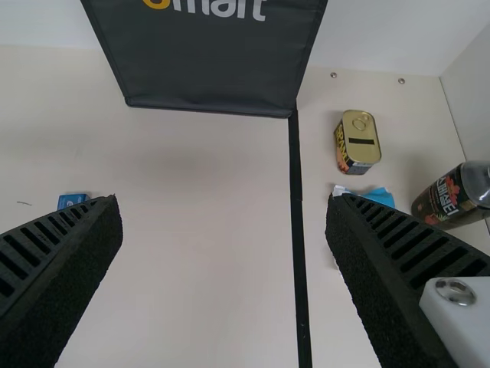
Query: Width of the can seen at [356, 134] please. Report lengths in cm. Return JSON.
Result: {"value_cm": 6.4}
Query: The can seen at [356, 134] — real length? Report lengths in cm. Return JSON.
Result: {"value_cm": 11.1}
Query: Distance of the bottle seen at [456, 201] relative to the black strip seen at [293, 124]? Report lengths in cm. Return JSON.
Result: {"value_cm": 27.2}
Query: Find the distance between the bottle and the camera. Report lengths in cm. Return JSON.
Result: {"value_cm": 38.7}
